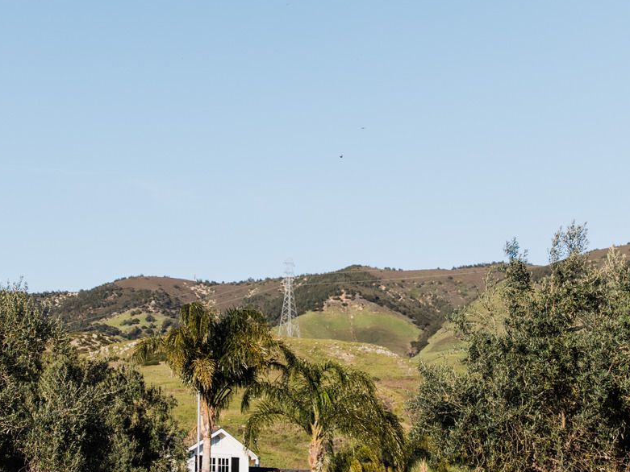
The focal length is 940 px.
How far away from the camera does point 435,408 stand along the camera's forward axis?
2608 centimetres

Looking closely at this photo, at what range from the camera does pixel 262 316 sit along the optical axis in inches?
1466

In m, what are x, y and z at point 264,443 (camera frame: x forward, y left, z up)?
(80.95, 4.42, -17.59)

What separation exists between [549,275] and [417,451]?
71.4ft

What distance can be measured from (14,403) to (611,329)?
1753cm

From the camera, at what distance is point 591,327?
2295 centimetres

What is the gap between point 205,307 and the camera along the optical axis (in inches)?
1431

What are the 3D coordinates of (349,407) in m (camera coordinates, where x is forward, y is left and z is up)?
(40.93, -1.44, -7.32)

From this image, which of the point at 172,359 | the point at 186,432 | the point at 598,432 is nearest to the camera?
the point at 598,432

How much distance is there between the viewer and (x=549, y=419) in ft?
76.3

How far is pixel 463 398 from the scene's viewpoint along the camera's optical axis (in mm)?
25183

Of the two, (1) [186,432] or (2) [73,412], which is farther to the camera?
(1) [186,432]

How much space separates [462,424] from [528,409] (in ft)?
7.17

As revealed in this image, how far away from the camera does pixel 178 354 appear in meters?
35.0

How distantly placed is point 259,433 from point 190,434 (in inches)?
1160

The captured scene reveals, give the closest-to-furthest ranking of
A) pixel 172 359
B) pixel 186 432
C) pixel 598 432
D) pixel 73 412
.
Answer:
1. pixel 598 432
2. pixel 73 412
3. pixel 172 359
4. pixel 186 432

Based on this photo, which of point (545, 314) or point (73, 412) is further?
point (73, 412)

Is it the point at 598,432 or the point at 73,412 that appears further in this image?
the point at 73,412

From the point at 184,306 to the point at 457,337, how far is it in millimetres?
12918

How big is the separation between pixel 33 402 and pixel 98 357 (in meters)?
12.3

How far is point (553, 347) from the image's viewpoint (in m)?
22.7

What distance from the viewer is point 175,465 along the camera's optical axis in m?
39.7

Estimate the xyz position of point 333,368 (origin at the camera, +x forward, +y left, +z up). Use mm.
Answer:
(42256, -775, -5863)
